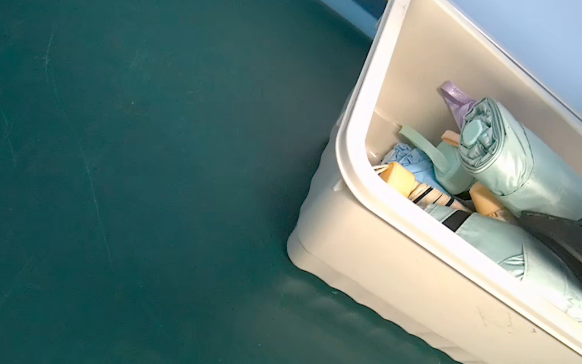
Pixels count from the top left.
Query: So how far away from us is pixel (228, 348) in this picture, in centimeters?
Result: Roughly 26.2 centimeters from the viewpoint.
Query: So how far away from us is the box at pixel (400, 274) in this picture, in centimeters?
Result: Roughly 25.0 centimeters from the viewpoint.
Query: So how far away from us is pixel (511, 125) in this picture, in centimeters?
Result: Roughly 23.9 centimeters from the viewpoint.
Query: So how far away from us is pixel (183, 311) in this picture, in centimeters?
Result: Roughly 26.2 centimeters from the viewpoint.
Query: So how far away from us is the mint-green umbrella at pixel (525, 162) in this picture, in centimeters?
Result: Roughly 23.3 centimeters from the viewpoint.
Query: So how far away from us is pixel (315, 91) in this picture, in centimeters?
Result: Roughly 41.3 centimeters from the viewpoint.
